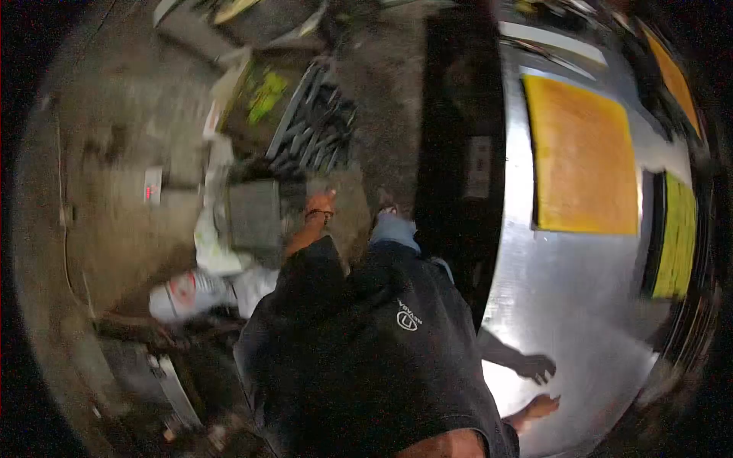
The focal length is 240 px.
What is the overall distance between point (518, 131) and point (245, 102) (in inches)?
43.63

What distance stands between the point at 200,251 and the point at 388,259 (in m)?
1.60

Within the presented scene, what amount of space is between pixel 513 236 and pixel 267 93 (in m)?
1.10

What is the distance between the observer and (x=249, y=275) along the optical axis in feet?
5.02

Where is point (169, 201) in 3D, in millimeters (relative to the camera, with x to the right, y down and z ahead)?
(-1636, -213, 1368)

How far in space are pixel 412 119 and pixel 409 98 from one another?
5.10 inches

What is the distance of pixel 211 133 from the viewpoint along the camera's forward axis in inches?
56.68

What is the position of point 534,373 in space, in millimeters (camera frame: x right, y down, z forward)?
(499, 447, 484)

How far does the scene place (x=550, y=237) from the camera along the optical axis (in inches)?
18.41

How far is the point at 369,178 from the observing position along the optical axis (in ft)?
4.44

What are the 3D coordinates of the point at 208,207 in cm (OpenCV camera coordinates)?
(-126.7, -15.9, 150.0)

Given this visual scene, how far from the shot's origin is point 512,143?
19.41 inches

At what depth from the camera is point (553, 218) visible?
0.44 meters

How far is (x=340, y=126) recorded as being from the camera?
3.977 ft

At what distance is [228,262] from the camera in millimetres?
1518

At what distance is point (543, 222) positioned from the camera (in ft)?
1.50

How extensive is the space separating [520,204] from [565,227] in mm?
143
